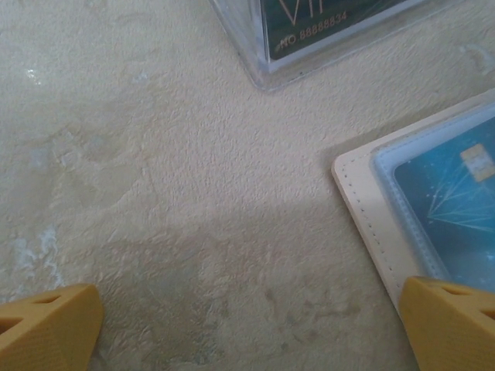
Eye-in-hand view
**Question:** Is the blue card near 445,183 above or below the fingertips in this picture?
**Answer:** The blue card near 445,183 appears above the fingertips in the picture.

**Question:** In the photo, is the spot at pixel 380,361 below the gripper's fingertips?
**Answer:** Yes.

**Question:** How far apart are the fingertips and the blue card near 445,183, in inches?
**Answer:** My estimate: 2.9 in.

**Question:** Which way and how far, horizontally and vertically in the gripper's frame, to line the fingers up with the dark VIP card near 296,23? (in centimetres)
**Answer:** The sideways and vertical offset from the gripper's axis to the dark VIP card near 296,23 is 1.5 cm to the right and 7.6 cm up.

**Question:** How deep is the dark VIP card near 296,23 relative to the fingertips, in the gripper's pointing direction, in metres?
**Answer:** Roughly 0.037 m ahead of the tips.

